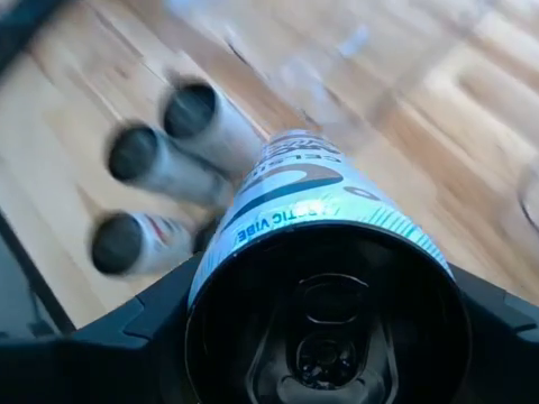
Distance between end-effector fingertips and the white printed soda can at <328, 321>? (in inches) 1.5 inches
